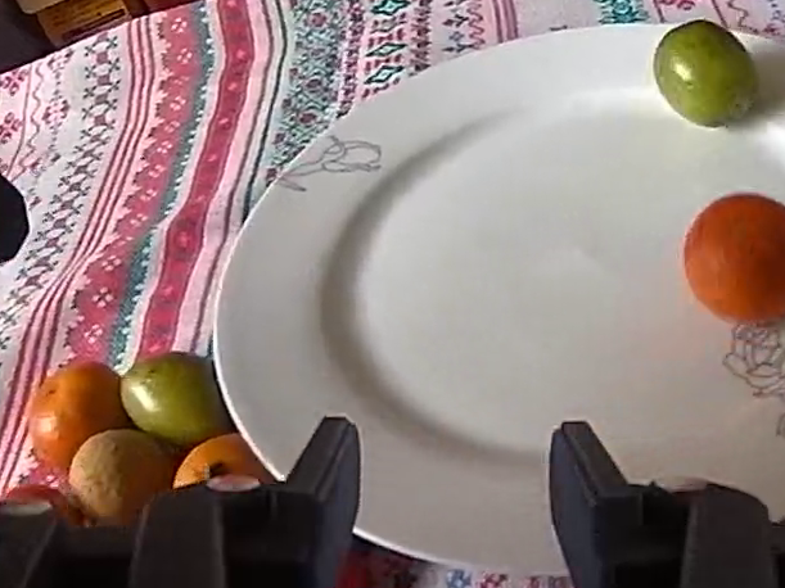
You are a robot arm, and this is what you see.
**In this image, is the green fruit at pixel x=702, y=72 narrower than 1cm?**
Nope

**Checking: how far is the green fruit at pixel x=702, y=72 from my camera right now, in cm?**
Somewhere near 28cm.

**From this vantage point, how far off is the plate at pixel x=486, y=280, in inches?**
10in or so.

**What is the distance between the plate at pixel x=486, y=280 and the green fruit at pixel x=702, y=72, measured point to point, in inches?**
Just about 4in.

